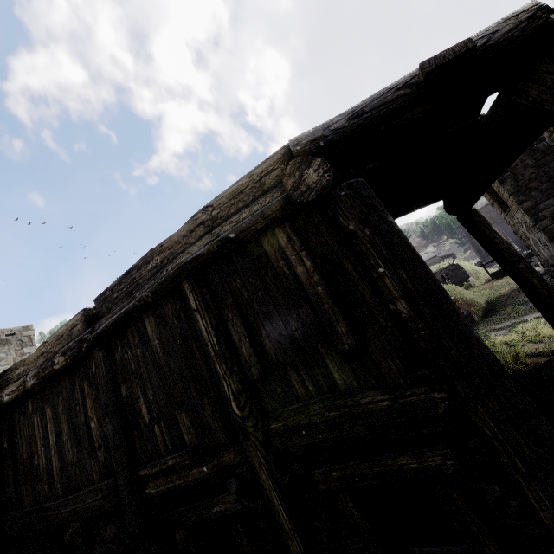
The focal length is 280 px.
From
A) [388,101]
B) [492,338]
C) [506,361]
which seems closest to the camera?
[388,101]

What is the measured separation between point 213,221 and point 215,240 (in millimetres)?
330

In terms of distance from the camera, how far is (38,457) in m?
5.49

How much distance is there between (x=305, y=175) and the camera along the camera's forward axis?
310 cm

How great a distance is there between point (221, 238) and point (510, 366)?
971cm

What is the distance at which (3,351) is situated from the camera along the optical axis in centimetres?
1719

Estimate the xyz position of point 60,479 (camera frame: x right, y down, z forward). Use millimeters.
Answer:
(-3984, 3730, 5090)

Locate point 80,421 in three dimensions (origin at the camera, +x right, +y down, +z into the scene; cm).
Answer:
(-351, 259, 494)

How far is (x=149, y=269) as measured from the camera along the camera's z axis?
4375 millimetres

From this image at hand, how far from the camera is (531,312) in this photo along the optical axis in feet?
46.1

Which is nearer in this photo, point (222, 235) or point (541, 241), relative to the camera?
point (222, 235)

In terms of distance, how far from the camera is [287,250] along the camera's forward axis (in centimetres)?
328

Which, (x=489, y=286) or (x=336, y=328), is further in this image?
(x=489, y=286)

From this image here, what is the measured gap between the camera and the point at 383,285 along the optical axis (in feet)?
9.07

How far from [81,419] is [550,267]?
82.7ft

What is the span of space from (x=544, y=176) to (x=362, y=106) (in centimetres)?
1864

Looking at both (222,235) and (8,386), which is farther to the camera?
(8,386)

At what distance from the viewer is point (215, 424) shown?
370 centimetres

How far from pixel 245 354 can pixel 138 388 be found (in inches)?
82.7

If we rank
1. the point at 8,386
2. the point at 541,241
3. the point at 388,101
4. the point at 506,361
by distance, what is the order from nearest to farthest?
the point at 388,101, the point at 8,386, the point at 506,361, the point at 541,241

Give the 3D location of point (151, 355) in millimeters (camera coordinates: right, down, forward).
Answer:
(-1932, 1202, 4250)

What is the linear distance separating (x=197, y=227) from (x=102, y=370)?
2.92 metres

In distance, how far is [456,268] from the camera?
3155cm
